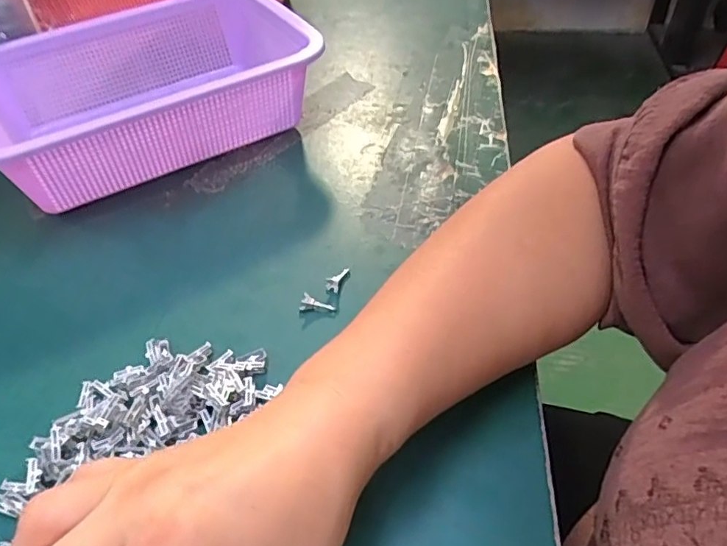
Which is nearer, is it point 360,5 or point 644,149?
point 644,149

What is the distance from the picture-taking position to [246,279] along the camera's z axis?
35.2cm

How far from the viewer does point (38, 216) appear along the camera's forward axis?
16.03 inches

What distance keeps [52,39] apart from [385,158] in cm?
30.5

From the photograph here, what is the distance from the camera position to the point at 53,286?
35.4 cm

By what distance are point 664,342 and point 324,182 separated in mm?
249

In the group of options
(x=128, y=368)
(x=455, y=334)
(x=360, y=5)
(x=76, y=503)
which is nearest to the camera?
(x=76, y=503)

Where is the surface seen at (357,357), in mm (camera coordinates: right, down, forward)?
(-2, 34, 222)

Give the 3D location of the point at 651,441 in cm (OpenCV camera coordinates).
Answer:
(11.5, 6.7, 22.5)

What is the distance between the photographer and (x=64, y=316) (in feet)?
1.100

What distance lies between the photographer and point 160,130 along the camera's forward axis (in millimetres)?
386

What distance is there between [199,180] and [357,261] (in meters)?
0.155

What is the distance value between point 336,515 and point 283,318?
0.154 metres

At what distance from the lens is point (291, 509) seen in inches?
7.03

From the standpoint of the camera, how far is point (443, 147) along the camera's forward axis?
436 mm

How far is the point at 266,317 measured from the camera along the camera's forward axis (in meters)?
0.328

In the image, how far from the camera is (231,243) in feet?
1.235

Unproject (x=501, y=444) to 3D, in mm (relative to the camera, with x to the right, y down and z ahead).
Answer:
(65, 81, 264)

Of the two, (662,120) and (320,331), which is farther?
(320,331)

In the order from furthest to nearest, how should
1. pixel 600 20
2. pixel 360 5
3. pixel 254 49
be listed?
pixel 600 20 > pixel 360 5 > pixel 254 49

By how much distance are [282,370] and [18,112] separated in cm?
35.8

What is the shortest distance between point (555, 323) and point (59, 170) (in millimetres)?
331

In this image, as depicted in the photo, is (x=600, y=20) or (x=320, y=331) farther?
(x=600, y=20)
